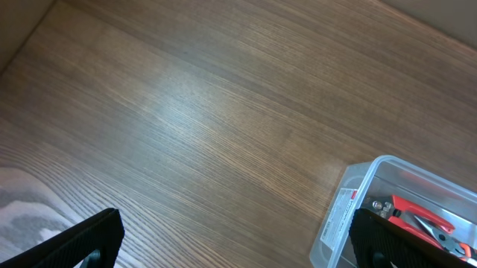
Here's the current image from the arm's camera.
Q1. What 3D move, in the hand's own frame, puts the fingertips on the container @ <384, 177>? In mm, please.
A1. 227 mm right / 151 mm down / 235 mm forward

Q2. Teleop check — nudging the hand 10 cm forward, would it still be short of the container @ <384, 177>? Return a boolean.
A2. true

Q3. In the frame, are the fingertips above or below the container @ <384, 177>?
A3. below

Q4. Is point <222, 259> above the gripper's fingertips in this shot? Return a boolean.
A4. false

